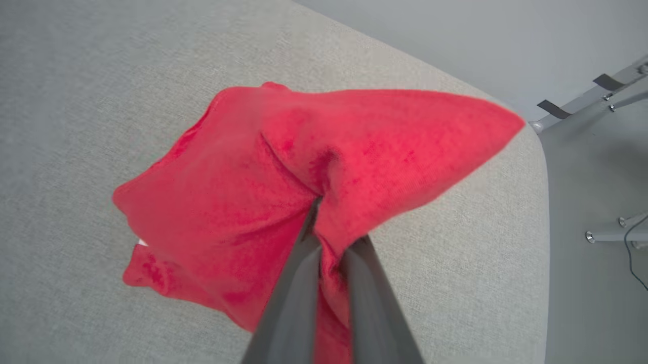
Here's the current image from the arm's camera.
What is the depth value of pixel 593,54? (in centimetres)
It's 38.2 centimetres away.
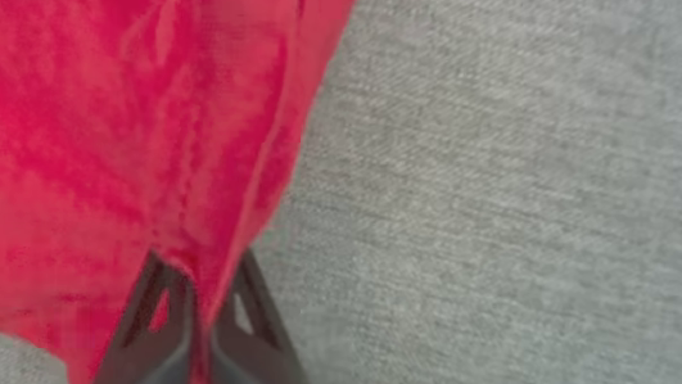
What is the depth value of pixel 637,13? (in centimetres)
It's 11.8 centimetres away.
